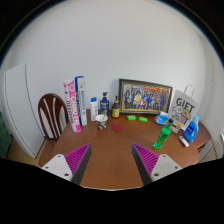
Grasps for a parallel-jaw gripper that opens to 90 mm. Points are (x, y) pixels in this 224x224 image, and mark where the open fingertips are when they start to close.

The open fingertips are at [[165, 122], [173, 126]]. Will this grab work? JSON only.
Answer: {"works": true}

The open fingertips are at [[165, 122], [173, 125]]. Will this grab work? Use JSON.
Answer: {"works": true}

